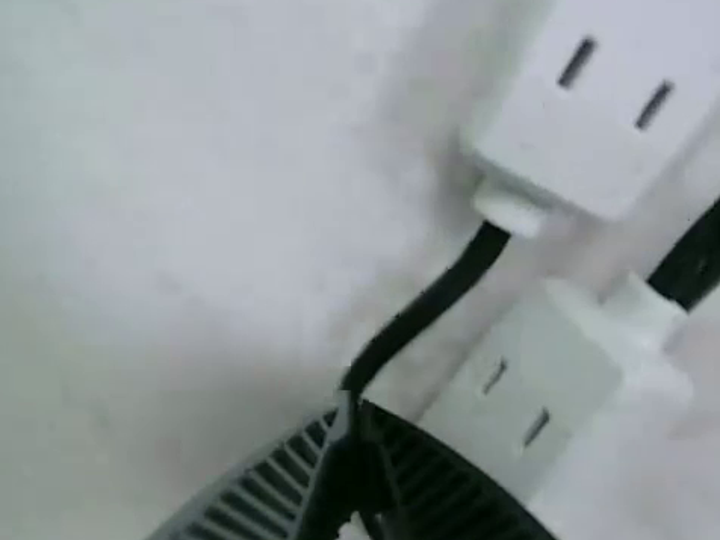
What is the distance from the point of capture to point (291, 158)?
0.09 metres

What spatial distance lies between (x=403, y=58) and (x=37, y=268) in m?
0.06

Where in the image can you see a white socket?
(543, 384)

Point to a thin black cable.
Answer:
(422, 310)

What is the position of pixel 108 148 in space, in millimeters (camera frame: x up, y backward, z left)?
(16, -91, 33)

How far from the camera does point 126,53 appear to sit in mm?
86

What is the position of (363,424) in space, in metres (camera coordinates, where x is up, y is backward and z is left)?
(-0.025, -0.111, -0.001)

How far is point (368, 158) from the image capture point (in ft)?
0.30

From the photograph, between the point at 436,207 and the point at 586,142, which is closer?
the point at 586,142

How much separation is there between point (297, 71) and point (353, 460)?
60mm

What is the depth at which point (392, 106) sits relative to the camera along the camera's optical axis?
8.9 cm

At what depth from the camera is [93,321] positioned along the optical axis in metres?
0.10

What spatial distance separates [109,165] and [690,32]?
70mm

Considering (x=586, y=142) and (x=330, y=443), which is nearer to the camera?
(x=586, y=142)

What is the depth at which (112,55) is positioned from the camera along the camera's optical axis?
8.6cm

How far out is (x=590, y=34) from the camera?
64 mm

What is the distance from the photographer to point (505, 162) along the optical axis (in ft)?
0.23

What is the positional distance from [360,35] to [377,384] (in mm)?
54
